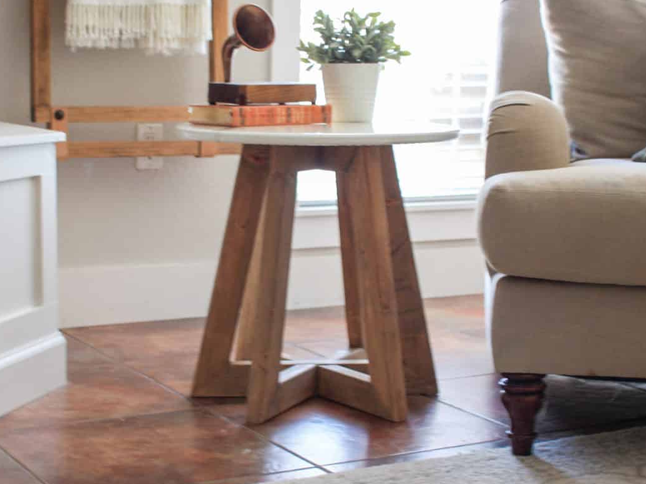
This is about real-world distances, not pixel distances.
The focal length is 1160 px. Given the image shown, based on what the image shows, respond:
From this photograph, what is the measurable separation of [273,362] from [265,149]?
42 centimetres

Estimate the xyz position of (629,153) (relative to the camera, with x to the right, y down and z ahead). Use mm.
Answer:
(640, -185, 2434)

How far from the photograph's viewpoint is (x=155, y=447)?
6.61 feet

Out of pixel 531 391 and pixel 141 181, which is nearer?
pixel 531 391

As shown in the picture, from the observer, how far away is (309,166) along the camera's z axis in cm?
218

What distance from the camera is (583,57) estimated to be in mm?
2439

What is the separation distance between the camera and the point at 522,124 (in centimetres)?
210

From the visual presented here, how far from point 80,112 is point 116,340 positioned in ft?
1.88

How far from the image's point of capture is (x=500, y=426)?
7.15ft

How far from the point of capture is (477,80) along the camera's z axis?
365 cm

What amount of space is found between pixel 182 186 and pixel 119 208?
7.3 inches

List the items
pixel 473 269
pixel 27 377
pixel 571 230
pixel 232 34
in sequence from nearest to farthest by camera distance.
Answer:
1. pixel 571 230
2. pixel 27 377
3. pixel 232 34
4. pixel 473 269

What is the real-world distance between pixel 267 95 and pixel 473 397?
743 mm

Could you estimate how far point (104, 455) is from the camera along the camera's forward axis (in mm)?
1973

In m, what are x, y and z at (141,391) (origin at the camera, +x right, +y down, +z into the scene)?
(-0.38, 0.31, 2.39)

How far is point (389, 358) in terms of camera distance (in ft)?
7.11

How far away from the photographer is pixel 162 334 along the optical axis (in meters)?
2.91

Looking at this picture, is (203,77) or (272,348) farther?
(203,77)

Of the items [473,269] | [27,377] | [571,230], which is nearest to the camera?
[571,230]

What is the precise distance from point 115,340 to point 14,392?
1.96ft

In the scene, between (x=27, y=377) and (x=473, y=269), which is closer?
(x=27, y=377)

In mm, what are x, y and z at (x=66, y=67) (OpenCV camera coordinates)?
(-650, -442, 2917)

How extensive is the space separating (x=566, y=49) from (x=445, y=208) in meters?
1.08
